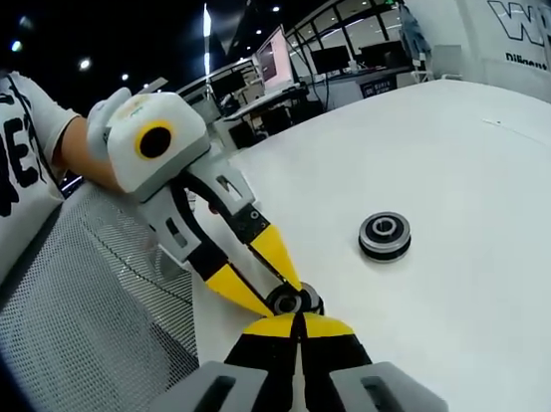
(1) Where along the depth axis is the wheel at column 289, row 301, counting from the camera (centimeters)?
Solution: The depth is 13.4 centimeters.
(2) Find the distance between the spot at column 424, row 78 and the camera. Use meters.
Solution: I'd estimate 1.458 meters.
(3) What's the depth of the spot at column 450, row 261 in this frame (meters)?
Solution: The spot at column 450, row 261 sits about 0.114 meters away.
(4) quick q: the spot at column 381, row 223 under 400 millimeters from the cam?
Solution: Yes
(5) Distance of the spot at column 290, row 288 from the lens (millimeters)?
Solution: It's roughly 142 millimeters from the lens.
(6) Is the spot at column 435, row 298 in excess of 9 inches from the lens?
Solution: No
